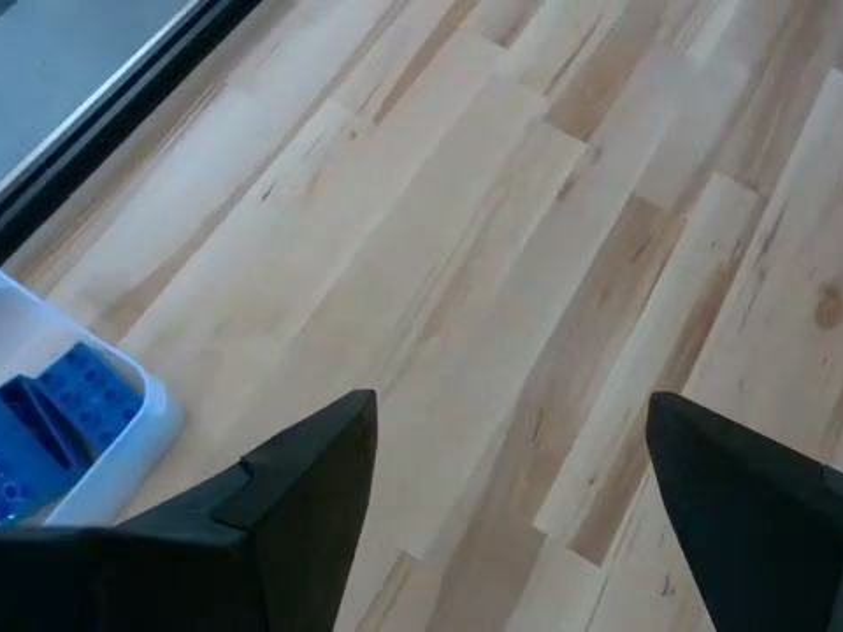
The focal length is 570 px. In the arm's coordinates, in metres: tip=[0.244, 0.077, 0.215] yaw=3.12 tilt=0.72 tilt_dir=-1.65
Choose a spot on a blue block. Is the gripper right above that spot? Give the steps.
Blue block: at (99, 402)
Spot straight below the gripper: (471, 499)
Offset right in the image ≈ -0.202 m
Offset up in the image ≈ 0.047 m
Image right, in the arm's axes = (cos(yaw), sin(yaw)) = (cos(3.12), sin(3.12)) = (-1.000, 0.022)
Image up, in the arm's axes = (-sin(yaw), cos(yaw)) = (-0.022, -1.000)
Move = offset right × image right + offset up × image up = -0.202 × (-1.000, 0.022) + 0.047 × (-0.022, -1.000) = (0.201, -0.051) m
New position = tip + move = (0.244, 0.077) + (0.201, -0.051) = (0.445, 0.026) m
Distance to move = √(0.201² + (-0.051)²) = 0.207 m
Lined up (within 0.02 m)? 0.207 ≥ 0.02, so no
